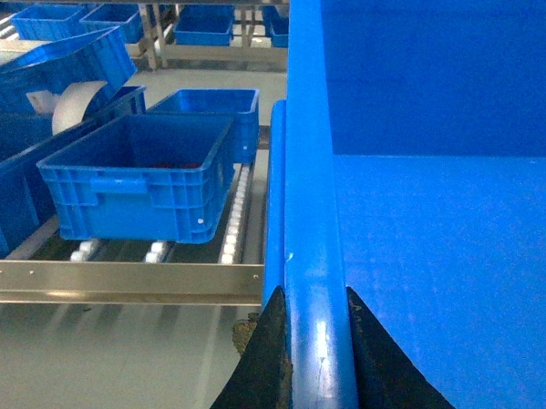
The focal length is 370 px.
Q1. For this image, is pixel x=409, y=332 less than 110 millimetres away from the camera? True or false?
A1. false

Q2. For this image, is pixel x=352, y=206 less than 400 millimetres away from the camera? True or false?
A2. true

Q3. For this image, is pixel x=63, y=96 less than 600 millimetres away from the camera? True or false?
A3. false

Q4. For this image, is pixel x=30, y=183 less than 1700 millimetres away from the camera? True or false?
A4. true

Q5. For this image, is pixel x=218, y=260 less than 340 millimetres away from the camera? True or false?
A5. false

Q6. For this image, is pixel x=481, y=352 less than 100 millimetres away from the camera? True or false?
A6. false

